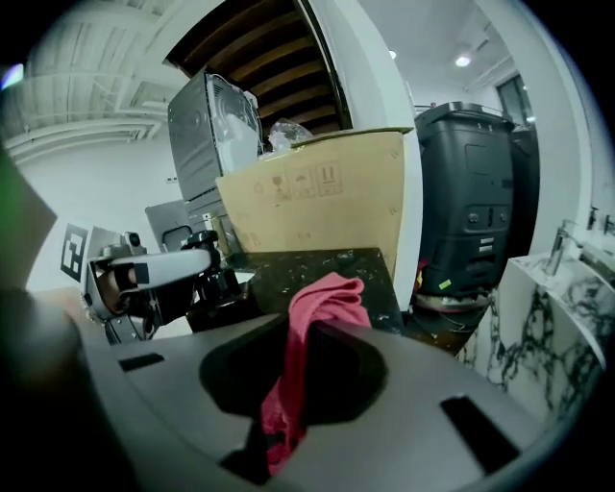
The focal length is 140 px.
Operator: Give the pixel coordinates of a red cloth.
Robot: x=297, y=348
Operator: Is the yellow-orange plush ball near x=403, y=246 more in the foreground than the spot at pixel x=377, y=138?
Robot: yellow-orange plush ball not visible
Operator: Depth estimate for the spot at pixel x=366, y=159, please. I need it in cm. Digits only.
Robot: 25.3
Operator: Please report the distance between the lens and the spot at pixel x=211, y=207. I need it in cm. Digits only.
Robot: 82.1
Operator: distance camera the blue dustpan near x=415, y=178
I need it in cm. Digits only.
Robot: can't see any blue dustpan
